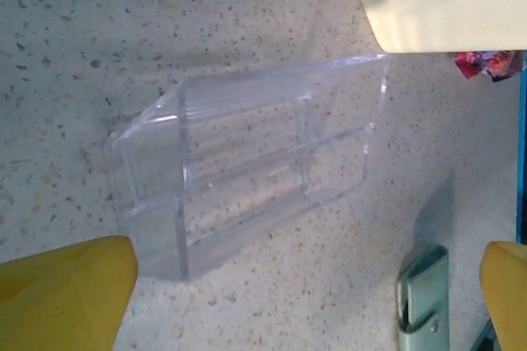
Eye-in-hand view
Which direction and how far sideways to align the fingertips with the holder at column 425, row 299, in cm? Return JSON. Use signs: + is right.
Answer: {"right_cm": 10.4}
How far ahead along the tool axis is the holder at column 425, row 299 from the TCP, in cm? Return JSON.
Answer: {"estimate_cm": 14.9}
